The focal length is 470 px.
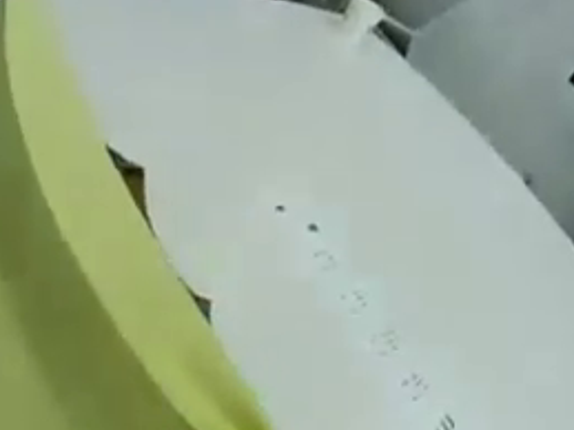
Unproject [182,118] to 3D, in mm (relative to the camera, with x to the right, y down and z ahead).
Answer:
(-97, -92, 428)

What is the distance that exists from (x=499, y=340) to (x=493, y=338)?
12 millimetres

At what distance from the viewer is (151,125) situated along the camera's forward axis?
0.401 metres

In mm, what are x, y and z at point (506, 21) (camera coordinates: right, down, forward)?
(1133, -1029, 2101)

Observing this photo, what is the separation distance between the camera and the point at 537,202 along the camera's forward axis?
2.532 feet

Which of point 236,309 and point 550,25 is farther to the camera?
point 550,25

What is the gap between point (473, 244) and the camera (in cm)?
53.0

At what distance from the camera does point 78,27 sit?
46.5cm

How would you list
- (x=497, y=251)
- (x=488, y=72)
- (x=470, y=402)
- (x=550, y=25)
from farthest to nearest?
1. (x=488, y=72)
2. (x=550, y=25)
3. (x=497, y=251)
4. (x=470, y=402)

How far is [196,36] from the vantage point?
0.565m

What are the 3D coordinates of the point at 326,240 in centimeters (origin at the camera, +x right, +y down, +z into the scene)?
(3.5, 2.2, 40.4)

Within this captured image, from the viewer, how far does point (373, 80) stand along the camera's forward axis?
742mm

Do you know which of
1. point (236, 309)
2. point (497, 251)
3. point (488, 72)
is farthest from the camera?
point (488, 72)

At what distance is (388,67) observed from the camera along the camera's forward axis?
2.755 feet

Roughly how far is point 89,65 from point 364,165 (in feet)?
1.037

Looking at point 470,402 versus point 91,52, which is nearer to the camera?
point 470,402

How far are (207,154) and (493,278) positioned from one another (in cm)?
34.5

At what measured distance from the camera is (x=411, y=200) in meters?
0.524

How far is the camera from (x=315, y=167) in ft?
1.555

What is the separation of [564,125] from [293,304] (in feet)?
7.567

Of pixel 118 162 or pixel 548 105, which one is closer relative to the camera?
pixel 118 162

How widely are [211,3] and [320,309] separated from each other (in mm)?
538

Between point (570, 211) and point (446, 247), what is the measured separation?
6.776 ft
